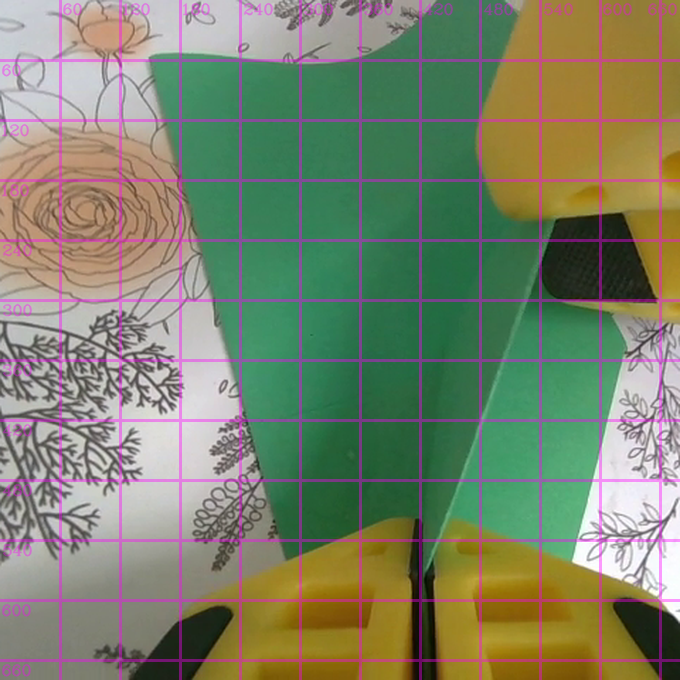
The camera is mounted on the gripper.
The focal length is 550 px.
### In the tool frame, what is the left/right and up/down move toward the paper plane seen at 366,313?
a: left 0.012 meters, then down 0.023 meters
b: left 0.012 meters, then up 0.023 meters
b

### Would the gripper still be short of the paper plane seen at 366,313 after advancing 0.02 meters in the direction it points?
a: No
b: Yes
b

